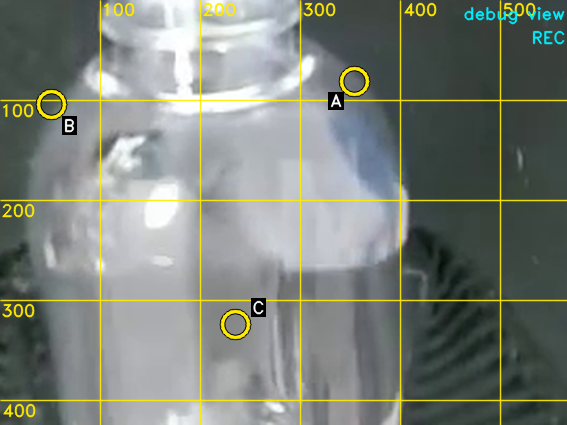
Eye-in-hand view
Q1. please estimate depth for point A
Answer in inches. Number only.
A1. 7.8

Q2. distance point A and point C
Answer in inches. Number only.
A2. 3.7

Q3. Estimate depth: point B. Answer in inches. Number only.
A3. 7.5

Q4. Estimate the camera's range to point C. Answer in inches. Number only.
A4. 4.6

